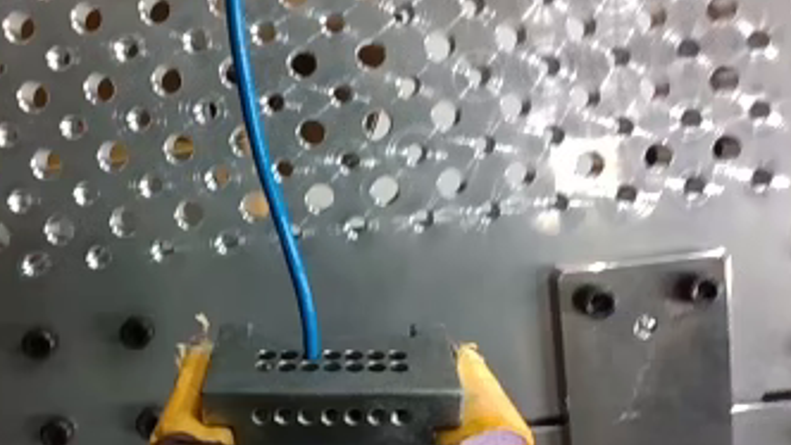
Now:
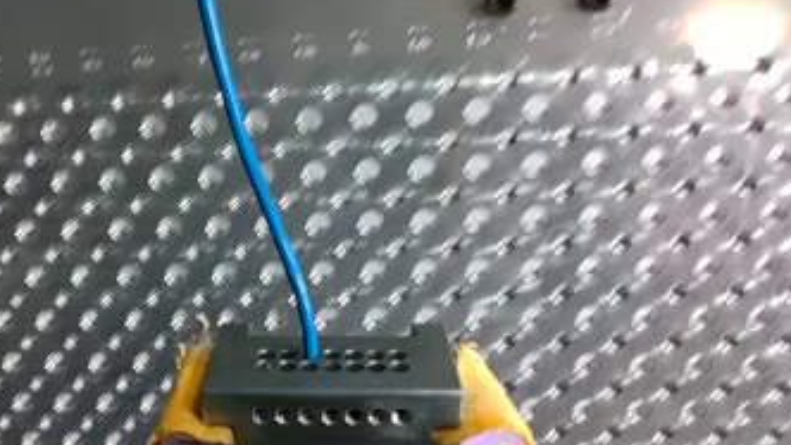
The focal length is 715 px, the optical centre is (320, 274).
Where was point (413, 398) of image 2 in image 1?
moved
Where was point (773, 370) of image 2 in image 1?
out of view
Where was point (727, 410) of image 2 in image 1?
out of view
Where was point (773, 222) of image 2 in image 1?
out of view
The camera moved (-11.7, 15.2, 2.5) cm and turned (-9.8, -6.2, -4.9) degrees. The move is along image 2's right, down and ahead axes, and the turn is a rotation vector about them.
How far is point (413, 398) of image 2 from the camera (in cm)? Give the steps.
Same point in image 1: it moved, so can't triangulate
Depth by eye ≈ 11.2 cm
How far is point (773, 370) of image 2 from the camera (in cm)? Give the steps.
Same point in image 1: out of view, so can't triangulate
Depth by eye ≈ 26.8 cm
